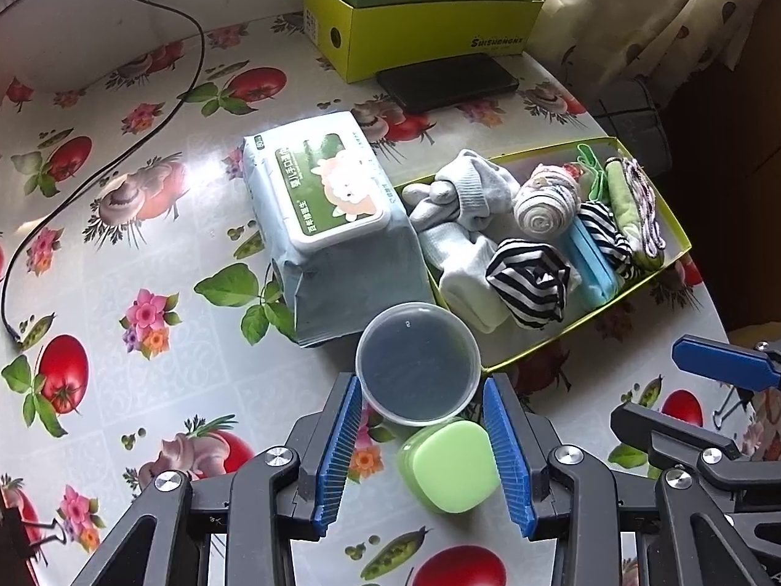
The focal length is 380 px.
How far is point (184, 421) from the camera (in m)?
0.22
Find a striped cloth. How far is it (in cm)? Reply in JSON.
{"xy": [529, 276], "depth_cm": 23.8}
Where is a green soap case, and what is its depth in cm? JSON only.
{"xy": [447, 465], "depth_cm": 18.7}
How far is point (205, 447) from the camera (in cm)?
21.6
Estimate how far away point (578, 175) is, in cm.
31.7
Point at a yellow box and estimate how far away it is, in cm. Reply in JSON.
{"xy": [361, 42], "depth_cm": 32.9}
